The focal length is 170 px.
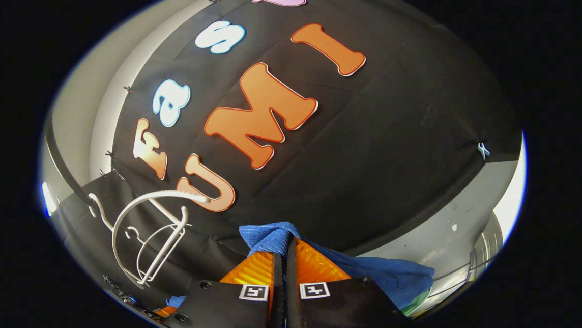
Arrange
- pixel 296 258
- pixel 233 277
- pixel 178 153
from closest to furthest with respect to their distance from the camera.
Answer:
pixel 233 277 < pixel 296 258 < pixel 178 153

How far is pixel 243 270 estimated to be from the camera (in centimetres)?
8.0

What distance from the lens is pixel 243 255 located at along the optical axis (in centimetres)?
80.1

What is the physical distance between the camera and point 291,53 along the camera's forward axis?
508mm

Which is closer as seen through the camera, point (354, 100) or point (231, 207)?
point (354, 100)

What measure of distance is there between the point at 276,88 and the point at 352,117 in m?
0.33

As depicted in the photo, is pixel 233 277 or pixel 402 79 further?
pixel 402 79

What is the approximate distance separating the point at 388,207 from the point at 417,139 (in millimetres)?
460

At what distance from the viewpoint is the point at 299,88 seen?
1.870 ft

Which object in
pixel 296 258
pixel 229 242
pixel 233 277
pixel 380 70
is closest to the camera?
pixel 233 277

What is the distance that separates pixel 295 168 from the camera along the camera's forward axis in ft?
2.26

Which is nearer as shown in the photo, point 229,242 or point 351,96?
point 351,96

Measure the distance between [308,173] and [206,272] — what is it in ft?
3.28

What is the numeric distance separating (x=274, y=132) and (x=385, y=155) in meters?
0.52

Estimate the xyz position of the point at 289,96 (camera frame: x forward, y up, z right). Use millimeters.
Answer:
(582, 295, -4)

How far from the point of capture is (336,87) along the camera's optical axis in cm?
56.1

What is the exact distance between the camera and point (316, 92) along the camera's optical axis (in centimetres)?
57.5

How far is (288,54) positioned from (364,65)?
0.31 metres

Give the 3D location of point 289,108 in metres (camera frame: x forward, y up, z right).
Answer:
(0.599, 0.242, -0.003)

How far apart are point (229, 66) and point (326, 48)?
40.6 cm

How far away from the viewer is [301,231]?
2.643 ft

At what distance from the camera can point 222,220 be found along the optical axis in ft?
2.44

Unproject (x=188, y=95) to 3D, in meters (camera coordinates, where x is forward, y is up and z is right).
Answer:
(0.575, 0.361, -0.459)
